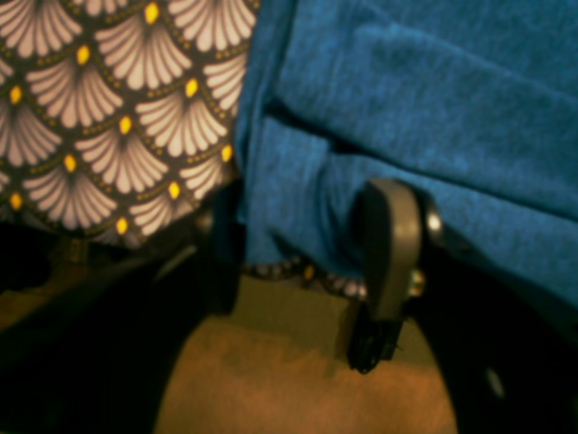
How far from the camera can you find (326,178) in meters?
0.108

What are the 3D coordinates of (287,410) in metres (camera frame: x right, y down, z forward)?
(-0.003, 0.625, 1.048)

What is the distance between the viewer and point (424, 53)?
109 mm

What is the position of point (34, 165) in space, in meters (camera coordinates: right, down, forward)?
(-0.099, -0.020, 0.132)

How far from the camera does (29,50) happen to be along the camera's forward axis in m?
0.123

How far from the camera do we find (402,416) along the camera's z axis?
1.035m

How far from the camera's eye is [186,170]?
133mm

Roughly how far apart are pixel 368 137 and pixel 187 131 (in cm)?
7.0

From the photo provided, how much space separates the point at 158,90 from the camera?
126 mm

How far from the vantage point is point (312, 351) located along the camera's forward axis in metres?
1.024

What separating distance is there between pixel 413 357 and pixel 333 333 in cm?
27.5

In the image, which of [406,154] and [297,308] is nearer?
[406,154]

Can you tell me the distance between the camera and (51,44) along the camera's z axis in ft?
0.401

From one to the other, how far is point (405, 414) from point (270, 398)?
44.5cm

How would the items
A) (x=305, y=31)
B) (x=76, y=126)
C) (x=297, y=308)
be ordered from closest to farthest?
(x=305, y=31), (x=76, y=126), (x=297, y=308)

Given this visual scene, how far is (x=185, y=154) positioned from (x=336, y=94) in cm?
6.3

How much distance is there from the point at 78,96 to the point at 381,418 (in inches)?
47.79

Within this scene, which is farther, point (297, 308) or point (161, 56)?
point (297, 308)

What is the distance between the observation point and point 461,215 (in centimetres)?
11.2

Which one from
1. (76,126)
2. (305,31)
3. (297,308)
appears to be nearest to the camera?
(305,31)

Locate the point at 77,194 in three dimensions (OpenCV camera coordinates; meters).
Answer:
(-0.083, -0.009, 0.134)

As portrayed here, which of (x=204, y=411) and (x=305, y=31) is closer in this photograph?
(x=305, y=31)

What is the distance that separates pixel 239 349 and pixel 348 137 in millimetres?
1031
